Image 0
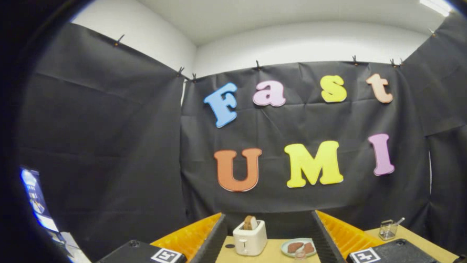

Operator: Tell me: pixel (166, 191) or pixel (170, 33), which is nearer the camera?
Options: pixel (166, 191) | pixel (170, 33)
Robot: pixel (166, 191)
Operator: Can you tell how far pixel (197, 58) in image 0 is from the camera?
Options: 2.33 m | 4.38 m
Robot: 2.33 m
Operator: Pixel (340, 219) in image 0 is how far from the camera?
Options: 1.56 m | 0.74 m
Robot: 0.74 m
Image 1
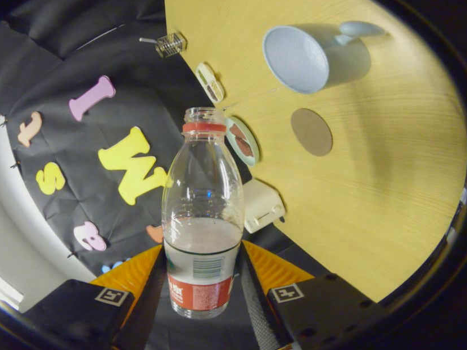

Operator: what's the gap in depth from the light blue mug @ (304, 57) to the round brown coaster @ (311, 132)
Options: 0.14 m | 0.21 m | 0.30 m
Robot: 0.21 m
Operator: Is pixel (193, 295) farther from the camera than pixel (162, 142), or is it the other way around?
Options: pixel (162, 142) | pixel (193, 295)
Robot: pixel (162, 142)
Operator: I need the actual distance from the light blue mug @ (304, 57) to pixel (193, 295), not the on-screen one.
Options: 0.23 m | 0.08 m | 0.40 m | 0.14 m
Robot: 0.23 m
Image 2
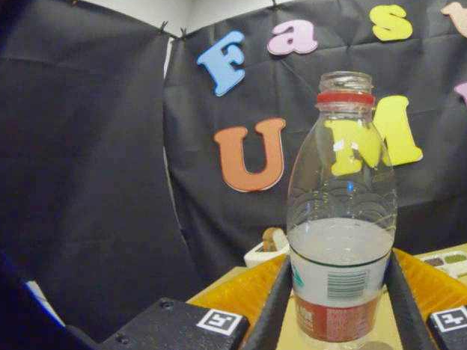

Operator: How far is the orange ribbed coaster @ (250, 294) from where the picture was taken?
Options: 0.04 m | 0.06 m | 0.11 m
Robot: 0.11 m
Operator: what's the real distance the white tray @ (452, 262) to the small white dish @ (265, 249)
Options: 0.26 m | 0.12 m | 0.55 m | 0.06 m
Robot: 0.55 m
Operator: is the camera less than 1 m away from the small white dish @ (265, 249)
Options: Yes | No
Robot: Yes
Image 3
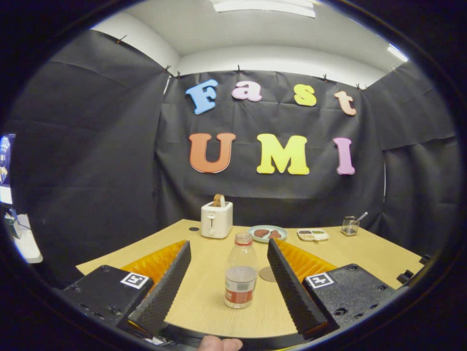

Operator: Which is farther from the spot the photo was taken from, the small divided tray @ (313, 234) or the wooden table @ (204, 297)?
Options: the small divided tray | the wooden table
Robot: the small divided tray
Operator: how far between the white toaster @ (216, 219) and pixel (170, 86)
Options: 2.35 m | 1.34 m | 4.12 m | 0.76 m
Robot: 1.34 m
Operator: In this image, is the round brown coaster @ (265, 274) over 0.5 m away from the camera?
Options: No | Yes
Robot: No
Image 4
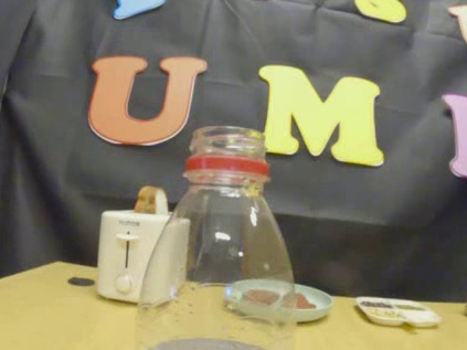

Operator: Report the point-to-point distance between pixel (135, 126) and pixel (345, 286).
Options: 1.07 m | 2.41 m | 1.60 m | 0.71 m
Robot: 0.71 m
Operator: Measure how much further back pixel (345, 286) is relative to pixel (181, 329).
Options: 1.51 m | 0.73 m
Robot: 0.73 m
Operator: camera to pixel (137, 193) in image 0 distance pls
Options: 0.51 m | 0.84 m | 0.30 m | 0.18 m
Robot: 0.84 m
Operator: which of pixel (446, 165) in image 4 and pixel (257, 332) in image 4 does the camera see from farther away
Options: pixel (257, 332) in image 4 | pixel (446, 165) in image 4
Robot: pixel (446, 165) in image 4
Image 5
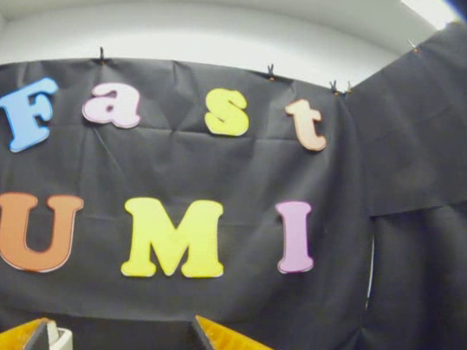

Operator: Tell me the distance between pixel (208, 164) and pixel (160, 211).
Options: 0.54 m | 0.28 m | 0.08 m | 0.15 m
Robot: 0.28 m
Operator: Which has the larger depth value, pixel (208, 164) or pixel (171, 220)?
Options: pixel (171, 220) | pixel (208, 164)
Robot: pixel (208, 164)
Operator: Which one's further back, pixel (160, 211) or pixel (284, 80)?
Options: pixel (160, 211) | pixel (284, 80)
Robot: pixel (284, 80)
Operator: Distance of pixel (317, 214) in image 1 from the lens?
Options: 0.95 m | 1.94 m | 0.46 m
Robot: 0.46 m
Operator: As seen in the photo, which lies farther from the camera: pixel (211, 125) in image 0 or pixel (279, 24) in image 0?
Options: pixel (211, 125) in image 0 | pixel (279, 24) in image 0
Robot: pixel (279, 24) in image 0
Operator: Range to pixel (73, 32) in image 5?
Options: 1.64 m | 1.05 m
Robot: 1.64 m
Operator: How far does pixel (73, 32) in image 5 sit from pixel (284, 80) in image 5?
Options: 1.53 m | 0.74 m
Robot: 1.53 m
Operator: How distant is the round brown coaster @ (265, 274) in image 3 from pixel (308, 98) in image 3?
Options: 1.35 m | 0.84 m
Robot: 1.35 m
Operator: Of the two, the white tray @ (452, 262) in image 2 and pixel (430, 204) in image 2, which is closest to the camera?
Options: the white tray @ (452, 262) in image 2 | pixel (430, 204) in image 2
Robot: the white tray @ (452, 262) in image 2
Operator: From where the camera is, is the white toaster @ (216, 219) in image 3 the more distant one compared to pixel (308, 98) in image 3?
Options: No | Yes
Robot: No
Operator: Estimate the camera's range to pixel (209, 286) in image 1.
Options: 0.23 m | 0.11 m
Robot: 0.11 m
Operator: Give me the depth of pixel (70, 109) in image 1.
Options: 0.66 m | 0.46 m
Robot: 0.66 m
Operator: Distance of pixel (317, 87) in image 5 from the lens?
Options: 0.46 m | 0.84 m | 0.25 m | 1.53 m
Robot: 1.53 m
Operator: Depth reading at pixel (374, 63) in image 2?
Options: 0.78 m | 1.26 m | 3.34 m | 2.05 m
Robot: 0.78 m
